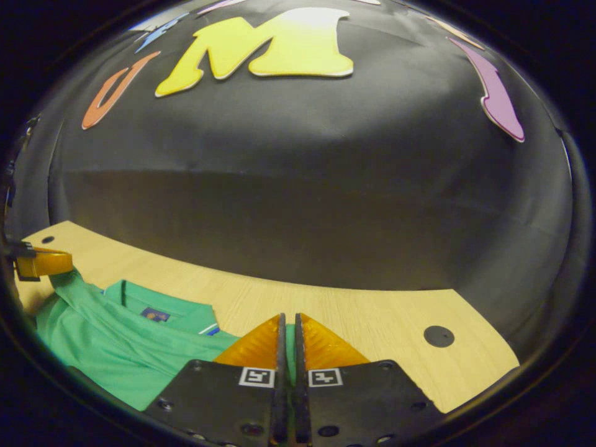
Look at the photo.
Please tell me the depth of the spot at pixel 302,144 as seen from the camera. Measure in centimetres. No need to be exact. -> Around 21 centimetres
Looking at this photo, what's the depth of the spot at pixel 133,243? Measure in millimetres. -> Around 306 millimetres
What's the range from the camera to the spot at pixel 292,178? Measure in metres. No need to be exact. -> Around 0.23 metres
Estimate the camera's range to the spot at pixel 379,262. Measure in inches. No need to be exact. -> Around 11 inches
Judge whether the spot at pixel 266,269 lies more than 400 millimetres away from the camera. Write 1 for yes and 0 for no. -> 0
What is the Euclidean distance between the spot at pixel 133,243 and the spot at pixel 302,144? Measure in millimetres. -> Around 389 millimetres
